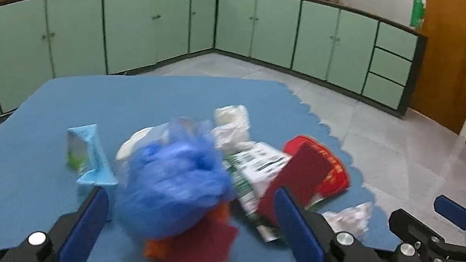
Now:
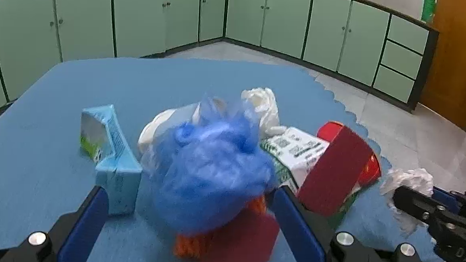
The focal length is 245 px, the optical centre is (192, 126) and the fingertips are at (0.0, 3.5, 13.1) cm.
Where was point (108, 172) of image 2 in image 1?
[87, 186]
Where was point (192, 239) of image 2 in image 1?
[159, 243]
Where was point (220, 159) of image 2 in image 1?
[176, 175]
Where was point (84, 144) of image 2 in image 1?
[70, 159]
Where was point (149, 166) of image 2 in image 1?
[123, 179]
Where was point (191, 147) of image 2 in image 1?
[152, 165]
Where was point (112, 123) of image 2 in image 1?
[94, 140]
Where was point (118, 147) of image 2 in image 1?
[98, 162]
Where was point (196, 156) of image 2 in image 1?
[155, 173]
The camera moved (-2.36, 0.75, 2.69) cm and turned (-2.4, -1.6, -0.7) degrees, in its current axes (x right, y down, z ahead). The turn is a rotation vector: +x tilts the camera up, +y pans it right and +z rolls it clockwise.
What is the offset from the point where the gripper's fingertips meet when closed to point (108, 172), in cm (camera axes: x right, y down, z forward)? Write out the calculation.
In image 1: (87, 186)
Lens distortion: too large to triangulate
Depth: about 17.2 cm
Right of the camera: about -6.2 cm
Down from the camera: about 3.4 cm
Offset = (right, down, depth) - fingertips = (-6.2, 3.4, 17.2) - (0.0, 3.5, 13.1) = (-6.2, -0.1, 4.1) cm
Is that point where the fingertips would close? no
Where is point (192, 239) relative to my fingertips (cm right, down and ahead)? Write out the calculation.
In image 1: (159, 243)
Lens distortion: too large to triangulate
Depth: about 16.4 cm
Right of the camera: about 0.0 cm
Down from the camera: about 8.2 cm
Offset = (right, down, depth) - fingertips = (0.0, 8.2, 16.4) - (0.0, 3.5, 13.1) = (0.0, 4.7, 3.3) cm
Is that point where the fingertips would close? no
